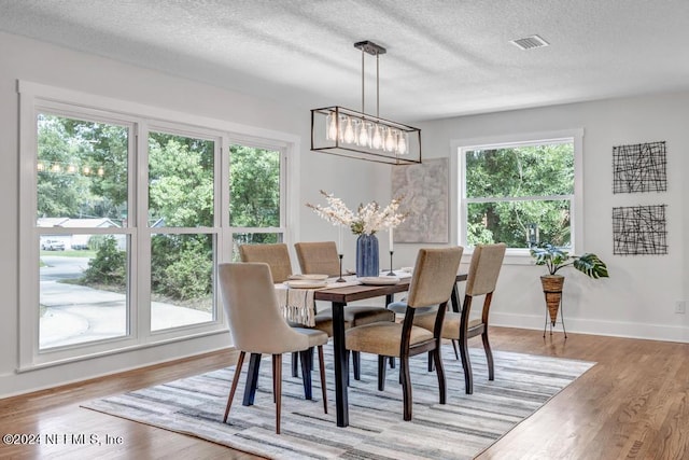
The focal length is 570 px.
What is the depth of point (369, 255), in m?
3.953
